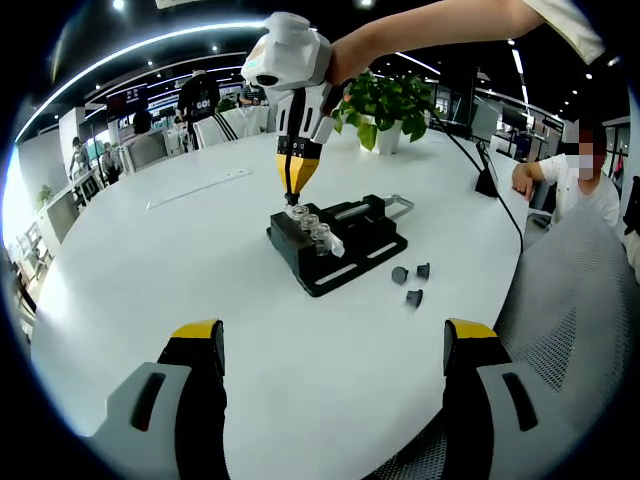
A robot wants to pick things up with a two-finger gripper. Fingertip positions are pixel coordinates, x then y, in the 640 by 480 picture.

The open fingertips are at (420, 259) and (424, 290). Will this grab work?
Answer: Yes

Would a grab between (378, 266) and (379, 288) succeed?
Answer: No

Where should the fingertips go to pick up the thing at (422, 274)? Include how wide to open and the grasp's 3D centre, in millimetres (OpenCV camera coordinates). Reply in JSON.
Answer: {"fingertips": [[420, 264], [425, 284]], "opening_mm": 33, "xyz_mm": [110, 49, 227]}

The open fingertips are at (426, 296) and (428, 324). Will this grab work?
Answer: No

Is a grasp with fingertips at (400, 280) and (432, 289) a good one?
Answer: No

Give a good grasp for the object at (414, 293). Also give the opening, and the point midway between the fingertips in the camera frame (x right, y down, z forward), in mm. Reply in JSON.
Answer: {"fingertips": [[412, 288], [414, 314]], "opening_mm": 35, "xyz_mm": [88, 70, 197]}

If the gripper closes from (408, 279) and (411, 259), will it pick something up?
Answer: No

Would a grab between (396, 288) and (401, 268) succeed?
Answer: Yes

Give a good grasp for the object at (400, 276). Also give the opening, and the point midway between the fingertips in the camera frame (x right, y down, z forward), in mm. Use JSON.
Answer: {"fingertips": [[381, 270], [416, 284]], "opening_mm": 44, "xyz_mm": [79, 51, 224]}

